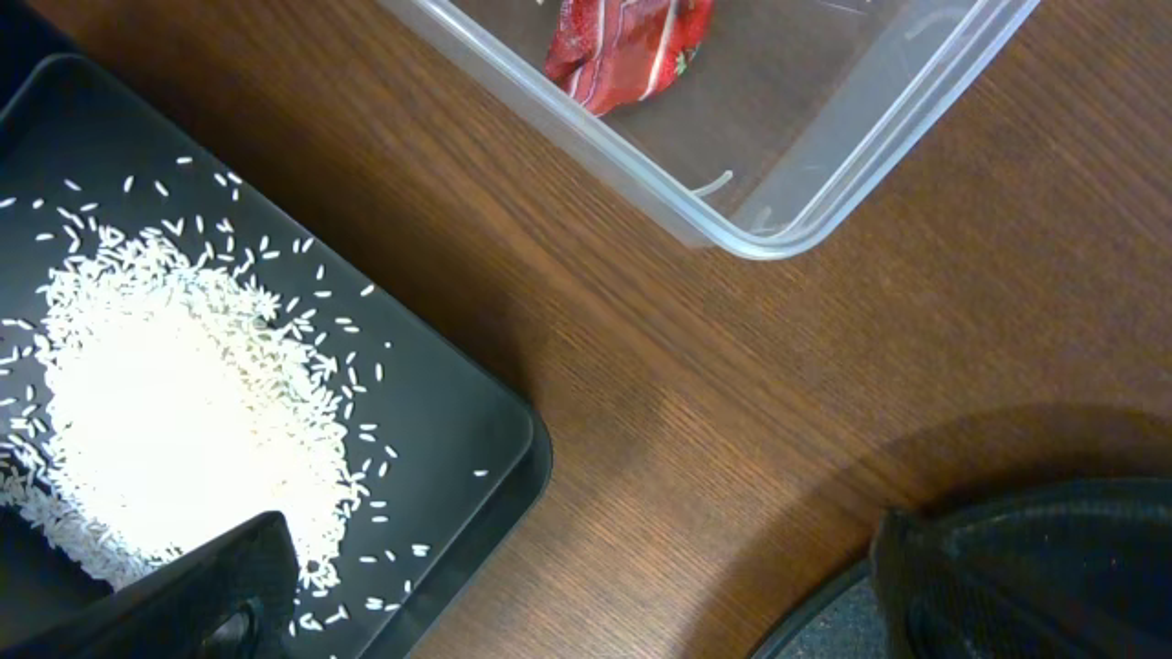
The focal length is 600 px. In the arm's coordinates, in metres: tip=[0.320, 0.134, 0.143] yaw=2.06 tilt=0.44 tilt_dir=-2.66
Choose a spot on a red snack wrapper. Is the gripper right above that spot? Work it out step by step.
Red snack wrapper: pixel (625, 46)
Where the gripper would land: (583, 405)
Gap right in the image ≈ 0.013 m
Gap up in the image ≈ 0.136 m
Image right, in the arm's axes = (cos(yaw), sin(yaw)) = (cos(2.06), sin(2.06)) = (-0.470, 0.883)
Image up, in the arm's axes = (-sin(yaw), cos(yaw)) = (-0.883, -0.470)
Move = gap right × image right + gap up × image up = 0.013 × (-0.470, 0.883) + 0.136 × (-0.883, -0.470) = (-0.126, -0.052) m
Target = tip + move = (0.320, 0.134) + (-0.126, -0.052) = (0.194, 0.082) m
Length of the move = √((-0.126)² + (-0.052)²) = 0.136 m
Lined up (within 0.02 m)? 0.136 ≥ 0.02, so no
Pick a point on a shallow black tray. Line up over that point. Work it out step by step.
Shallow black tray: pixel (83, 134)
Where the gripper would land: (583, 405)
Gap right in the image ≈ -0.201 m
Gap up in the image ≈ 0.107 m
Image right, in the arm's axes = (cos(yaw), sin(yaw)) = (cos(2.06), sin(2.06)) = (-0.470, 0.883)
Image up, in the arm's axes = (-sin(yaw), cos(yaw)) = (-0.883, -0.470)
Move = gap right × image right + gap up × image up = -0.201 × (-0.470, 0.883) + 0.107 × (-0.883, -0.470) = (0.000, -0.228) m
Target = tip + move = (0.320, 0.134) + (0.000, -0.228) = (0.320, -0.094) m
Length of the move = √(0.000² + (-0.228)²) = 0.228 m
Already lined up (within 0.02 m)? 0.228 ≥ 0.02, so no
